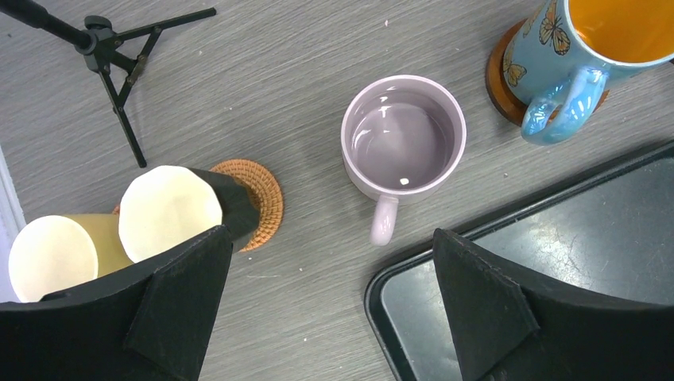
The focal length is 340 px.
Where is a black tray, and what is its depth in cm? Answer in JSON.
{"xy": [590, 236], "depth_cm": 32.0}
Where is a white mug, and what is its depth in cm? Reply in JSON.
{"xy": [403, 123], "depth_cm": 33.1}
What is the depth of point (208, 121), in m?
0.371
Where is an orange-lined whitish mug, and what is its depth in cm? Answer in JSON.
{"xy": [605, 37], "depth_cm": 25.7}
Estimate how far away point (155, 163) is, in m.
0.378
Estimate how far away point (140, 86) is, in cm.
38.2
